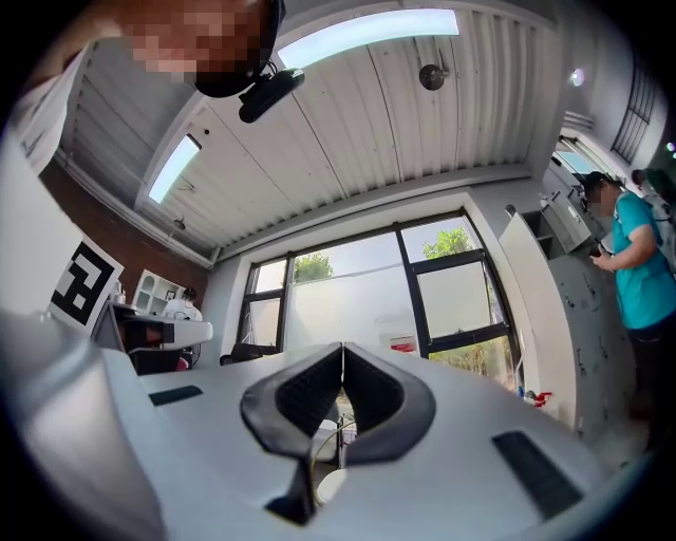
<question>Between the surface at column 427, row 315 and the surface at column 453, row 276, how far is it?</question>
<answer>It's about 0.5m.</answer>
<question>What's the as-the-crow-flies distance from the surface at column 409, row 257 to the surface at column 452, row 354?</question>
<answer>Roughly 1.1m in a straight line.</answer>
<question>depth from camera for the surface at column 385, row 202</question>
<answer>1.8m or so.</answer>
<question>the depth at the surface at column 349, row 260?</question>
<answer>Somewhere near 2.1m.</answer>
